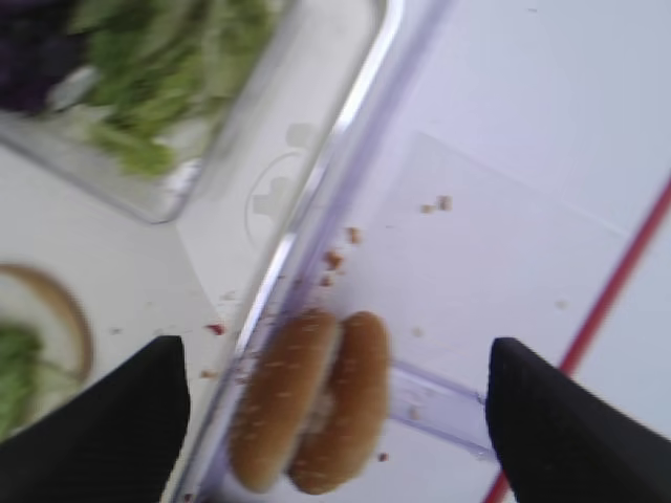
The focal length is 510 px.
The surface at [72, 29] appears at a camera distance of 25 cm.
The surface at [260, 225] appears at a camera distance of 29 cm.
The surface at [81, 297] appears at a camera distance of 29 cm.
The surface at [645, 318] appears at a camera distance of 30 cm.
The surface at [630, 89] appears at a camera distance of 28 cm.
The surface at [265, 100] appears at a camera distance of 28 cm.
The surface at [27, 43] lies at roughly 26 cm from the camera.
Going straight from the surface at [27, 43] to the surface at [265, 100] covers 12 cm.
